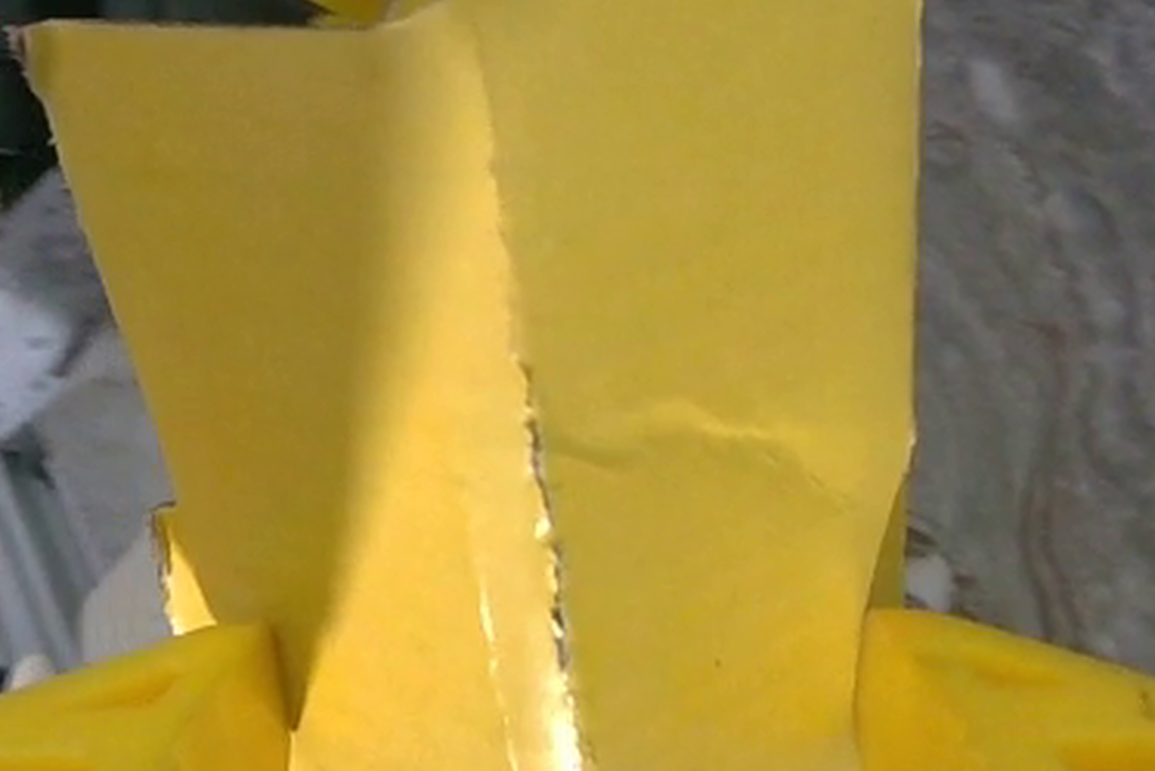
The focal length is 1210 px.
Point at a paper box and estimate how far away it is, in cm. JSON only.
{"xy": [509, 270], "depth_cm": 6.7}
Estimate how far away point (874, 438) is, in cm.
8.6
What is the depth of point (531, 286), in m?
0.068
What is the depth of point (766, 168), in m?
0.075
